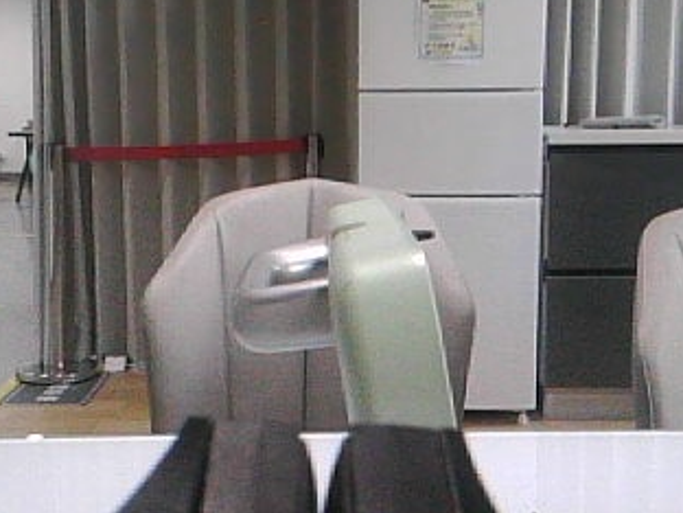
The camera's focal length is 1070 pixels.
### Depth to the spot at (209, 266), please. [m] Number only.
1.63

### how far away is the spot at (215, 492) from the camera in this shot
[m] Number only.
0.10

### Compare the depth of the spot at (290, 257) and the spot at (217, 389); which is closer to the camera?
spot at (290, 257)

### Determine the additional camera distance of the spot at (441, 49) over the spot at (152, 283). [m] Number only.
1.84

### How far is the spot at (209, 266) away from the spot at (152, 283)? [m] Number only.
0.10

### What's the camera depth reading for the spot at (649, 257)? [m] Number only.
1.41

